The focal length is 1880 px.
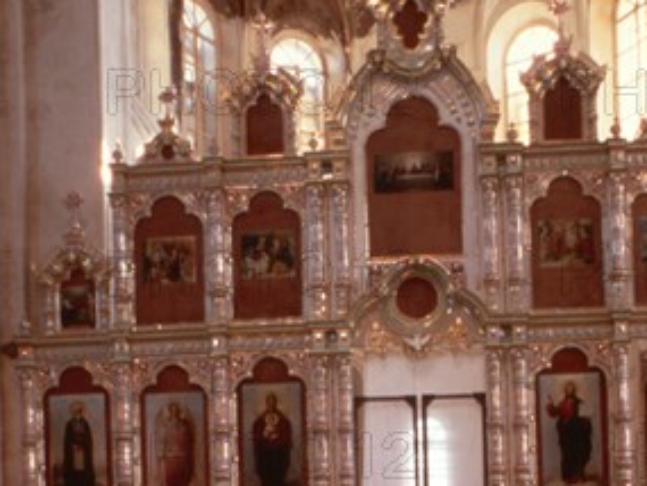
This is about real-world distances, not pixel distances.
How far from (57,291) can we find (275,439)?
11.3ft

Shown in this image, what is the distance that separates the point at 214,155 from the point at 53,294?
2.75 meters

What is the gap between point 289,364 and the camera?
78.2 feet

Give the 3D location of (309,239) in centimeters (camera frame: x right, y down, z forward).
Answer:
(-17, -4, 2399)

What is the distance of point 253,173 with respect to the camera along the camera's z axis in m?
24.2

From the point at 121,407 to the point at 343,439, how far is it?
2878mm

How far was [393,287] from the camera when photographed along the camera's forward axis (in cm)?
2363

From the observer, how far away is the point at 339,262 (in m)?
23.9

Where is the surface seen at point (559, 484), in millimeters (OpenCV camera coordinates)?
(2933, 3000, 23496)

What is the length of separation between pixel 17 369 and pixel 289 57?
15.9 meters

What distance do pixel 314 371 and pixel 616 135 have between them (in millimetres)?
4856

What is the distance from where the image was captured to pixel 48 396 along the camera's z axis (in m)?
24.2

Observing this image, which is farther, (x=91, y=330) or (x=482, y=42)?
(x=482, y=42)

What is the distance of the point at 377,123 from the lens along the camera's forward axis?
24111 millimetres

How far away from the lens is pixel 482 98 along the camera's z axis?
78.5ft

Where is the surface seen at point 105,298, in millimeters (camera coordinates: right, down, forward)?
(-2812, 716, 24325)

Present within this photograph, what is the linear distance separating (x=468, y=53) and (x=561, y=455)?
16529 millimetres

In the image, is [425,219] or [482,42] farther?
[482,42]

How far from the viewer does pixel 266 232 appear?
2430 centimetres

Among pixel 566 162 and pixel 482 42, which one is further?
pixel 482 42

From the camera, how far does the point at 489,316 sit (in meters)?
23.5
